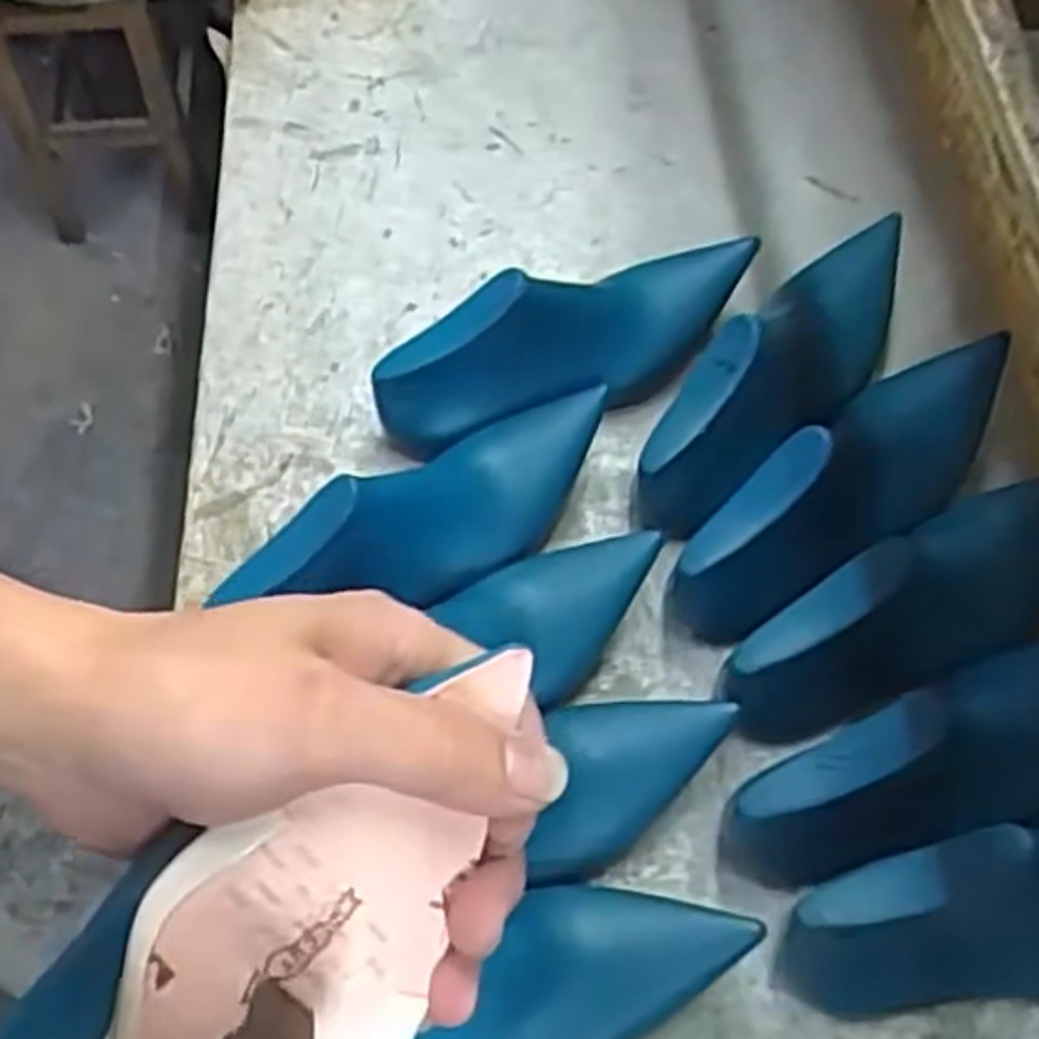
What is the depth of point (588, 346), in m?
0.65
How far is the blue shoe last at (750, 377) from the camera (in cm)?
65.6
